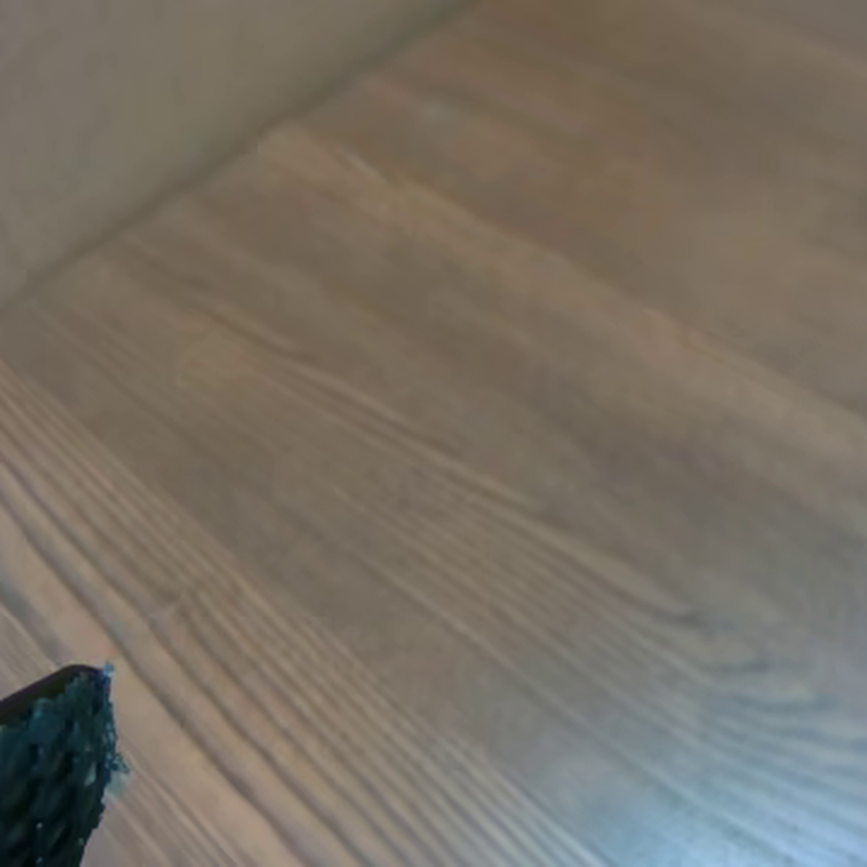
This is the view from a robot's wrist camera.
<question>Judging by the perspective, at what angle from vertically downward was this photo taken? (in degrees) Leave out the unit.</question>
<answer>34</answer>
